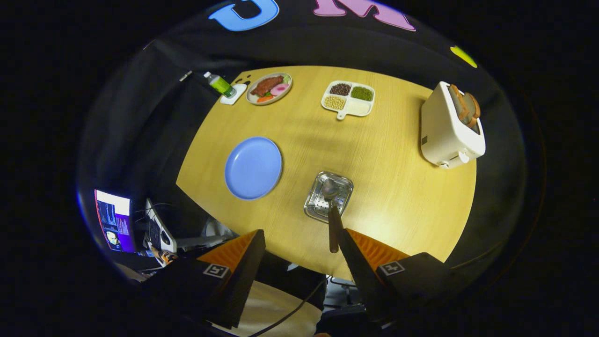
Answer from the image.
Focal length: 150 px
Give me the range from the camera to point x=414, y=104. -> It's 13.9 in away.
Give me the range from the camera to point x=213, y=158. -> It's 19.7 in away.
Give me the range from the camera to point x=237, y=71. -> It's 25.8 in away.
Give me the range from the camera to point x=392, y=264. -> It's 2.6 in away.
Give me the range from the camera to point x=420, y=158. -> It's 12.4 in away.
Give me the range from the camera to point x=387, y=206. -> It's 12.2 in away.
